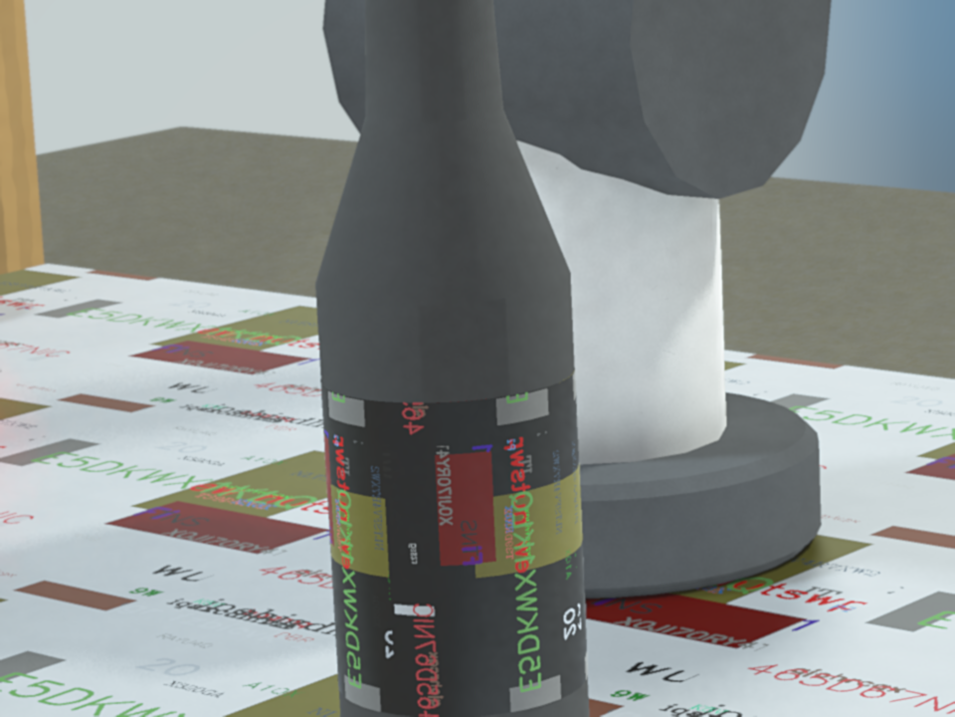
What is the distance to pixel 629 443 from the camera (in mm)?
1047

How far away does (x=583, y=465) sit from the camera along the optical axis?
104.7cm

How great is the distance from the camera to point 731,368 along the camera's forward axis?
4.362 feet

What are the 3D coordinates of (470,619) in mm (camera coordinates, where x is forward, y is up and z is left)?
(792, -60, 2)

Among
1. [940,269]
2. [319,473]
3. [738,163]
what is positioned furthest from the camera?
[940,269]

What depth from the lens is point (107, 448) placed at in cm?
124.9

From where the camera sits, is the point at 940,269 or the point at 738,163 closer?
the point at 738,163

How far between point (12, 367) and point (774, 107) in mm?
454

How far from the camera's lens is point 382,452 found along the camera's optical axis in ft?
2.584

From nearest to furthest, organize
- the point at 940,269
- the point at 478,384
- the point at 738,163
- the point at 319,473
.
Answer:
the point at 478,384 → the point at 738,163 → the point at 319,473 → the point at 940,269

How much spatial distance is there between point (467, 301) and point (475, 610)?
2.86 inches

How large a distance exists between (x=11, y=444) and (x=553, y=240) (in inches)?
19.88

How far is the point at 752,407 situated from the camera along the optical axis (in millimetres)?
1111

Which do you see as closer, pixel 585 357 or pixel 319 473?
pixel 585 357

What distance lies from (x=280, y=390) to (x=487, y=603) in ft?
1.789

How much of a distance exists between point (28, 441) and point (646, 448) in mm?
306

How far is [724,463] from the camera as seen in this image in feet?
3.415

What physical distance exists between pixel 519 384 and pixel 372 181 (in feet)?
0.188

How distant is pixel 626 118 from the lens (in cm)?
99.6

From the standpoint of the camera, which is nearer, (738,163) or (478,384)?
(478,384)

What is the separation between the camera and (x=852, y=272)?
564.3 centimetres

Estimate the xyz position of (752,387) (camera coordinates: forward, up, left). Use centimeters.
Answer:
(129.6, -1.1, -10.4)

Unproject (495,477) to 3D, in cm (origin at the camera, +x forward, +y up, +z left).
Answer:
(78.7, -2.7, -0.4)
